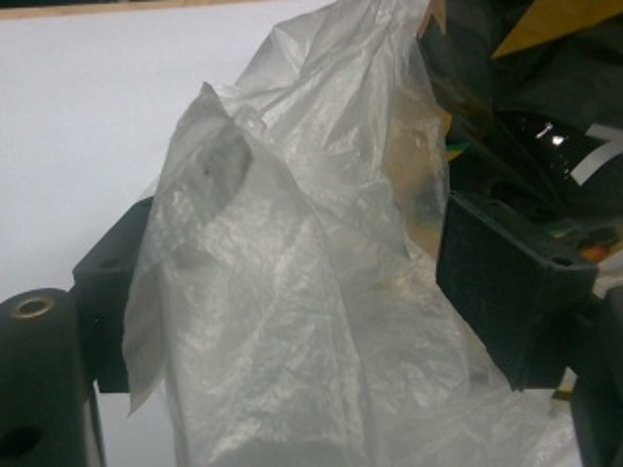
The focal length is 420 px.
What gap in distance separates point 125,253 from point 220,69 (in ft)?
0.89

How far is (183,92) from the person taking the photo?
28.2 centimetres

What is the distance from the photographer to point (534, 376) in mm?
86

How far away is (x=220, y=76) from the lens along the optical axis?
305 millimetres

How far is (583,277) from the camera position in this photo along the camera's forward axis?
7.9 cm

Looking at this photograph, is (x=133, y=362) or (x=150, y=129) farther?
(x=150, y=129)

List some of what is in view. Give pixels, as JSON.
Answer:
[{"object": "plastic bag", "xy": [265, 193]}]

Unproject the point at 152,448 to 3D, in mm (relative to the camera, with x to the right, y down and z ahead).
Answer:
(-52, 70, 135)

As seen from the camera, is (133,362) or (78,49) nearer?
(133,362)

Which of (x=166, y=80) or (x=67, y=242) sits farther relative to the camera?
(x=166, y=80)

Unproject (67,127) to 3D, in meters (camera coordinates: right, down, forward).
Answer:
(-0.142, -0.062, 0.237)

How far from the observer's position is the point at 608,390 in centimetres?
7.2

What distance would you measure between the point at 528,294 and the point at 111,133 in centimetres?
23.3

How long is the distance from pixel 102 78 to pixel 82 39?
6.2 centimetres

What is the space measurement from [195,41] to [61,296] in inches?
12.54

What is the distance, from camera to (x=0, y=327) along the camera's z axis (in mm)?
63

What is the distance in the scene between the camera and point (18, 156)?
0.21 metres

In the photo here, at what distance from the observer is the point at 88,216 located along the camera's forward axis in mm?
195
